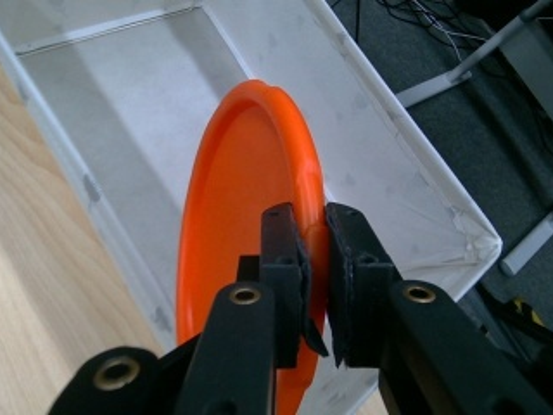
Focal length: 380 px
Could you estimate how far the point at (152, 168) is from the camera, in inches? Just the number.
17.4
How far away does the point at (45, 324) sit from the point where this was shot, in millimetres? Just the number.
369
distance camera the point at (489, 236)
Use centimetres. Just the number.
34.1
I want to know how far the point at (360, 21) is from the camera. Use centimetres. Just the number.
163.0
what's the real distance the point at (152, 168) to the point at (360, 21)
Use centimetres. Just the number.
150.2
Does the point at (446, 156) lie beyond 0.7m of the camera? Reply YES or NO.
YES
